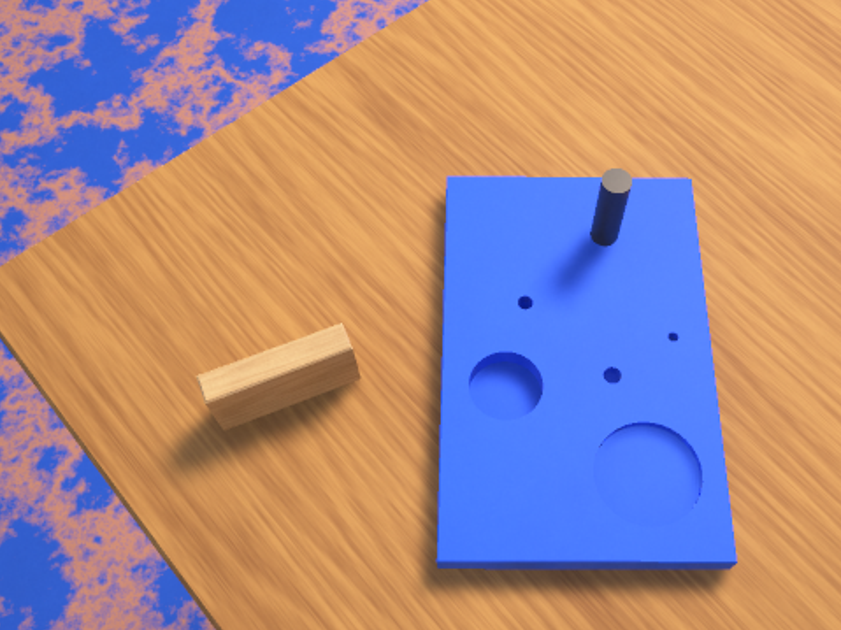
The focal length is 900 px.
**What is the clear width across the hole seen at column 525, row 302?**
Approx. 6 millimetres

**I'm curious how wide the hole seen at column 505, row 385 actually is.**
Approx. 30 millimetres

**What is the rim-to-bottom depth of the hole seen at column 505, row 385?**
Approx. 9 millimetres

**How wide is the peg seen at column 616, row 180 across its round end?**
Approx. 12 millimetres

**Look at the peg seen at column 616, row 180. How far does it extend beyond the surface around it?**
Approx. 38 millimetres

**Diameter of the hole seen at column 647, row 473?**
Approx. 42 millimetres

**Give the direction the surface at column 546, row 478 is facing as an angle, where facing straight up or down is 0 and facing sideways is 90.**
Approx. 0 deg

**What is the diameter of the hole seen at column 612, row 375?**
Approx. 7 millimetres

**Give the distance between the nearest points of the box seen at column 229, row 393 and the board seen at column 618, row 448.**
Approx. 33 millimetres

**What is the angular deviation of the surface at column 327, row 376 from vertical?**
Approx. 0 deg

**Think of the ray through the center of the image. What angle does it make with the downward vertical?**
Approx. 28 deg

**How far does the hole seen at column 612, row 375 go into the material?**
Approx. 5 millimetres

